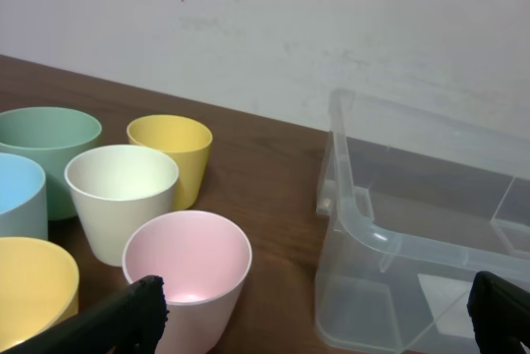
If the gripper and the pink cup at <187, 247> were listed in the camera's left-to-right order, would the pink cup at <187, 247> come first? Answer: yes
If the gripper closed right now aiming at the pink cup at <187, 247>, on which side of the gripper, from the camera's view, would the pink cup at <187, 247> be left behind, right or left? Answer: left
